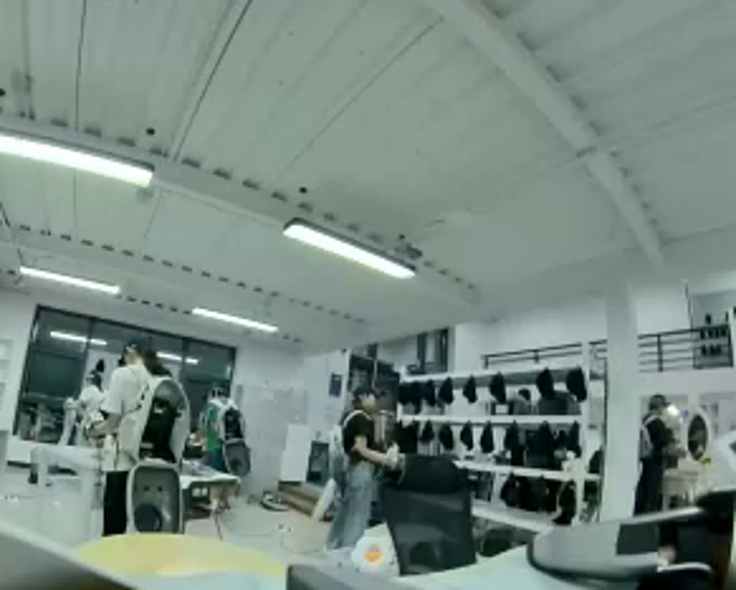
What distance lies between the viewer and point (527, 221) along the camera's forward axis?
3145 mm

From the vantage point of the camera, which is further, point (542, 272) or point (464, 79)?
point (542, 272)

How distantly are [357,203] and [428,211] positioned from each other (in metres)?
0.556

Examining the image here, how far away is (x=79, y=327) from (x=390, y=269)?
4130 mm

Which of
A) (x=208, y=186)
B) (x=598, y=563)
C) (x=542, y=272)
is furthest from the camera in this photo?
(x=542, y=272)

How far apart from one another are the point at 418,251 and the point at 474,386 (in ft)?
4.596

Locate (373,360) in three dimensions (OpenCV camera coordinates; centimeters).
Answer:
(9.7, 101.7, 599.8)

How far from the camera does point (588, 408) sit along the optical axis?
2.755 meters

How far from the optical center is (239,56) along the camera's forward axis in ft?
6.048

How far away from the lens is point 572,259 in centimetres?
359.3

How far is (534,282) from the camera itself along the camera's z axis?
413.8 centimetres

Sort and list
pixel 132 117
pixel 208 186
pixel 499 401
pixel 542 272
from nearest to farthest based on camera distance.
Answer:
pixel 132 117 < pixel 208 186 < pixel 499 401 < pixel 542 272

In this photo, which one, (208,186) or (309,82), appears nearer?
(309,82)

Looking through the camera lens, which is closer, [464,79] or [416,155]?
[464,79]

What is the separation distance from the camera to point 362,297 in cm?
492.1

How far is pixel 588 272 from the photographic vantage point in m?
3.635

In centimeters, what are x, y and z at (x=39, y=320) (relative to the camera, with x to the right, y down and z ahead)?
(-430.8, 12.7, 388.9)

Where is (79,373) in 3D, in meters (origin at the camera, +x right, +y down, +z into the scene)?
(-3.769, 0.901, 4.012)

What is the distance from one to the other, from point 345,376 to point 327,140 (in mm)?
3901

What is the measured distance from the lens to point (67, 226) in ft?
10.545

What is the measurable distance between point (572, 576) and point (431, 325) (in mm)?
5244

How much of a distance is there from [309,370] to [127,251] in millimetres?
3024

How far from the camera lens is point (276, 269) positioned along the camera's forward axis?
4284 mm
